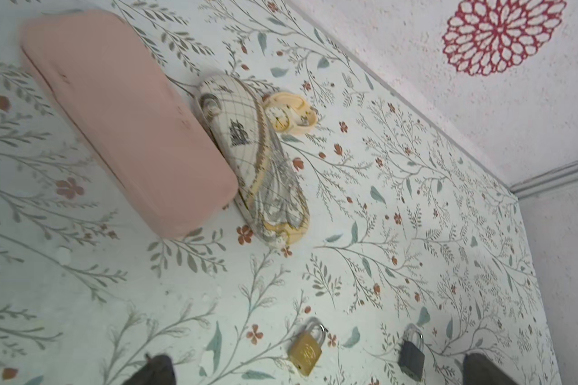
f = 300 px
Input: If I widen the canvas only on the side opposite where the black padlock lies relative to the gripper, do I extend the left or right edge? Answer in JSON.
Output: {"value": "left"}
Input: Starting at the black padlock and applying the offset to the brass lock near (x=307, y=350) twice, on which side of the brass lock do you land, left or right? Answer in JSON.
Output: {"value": "left"}
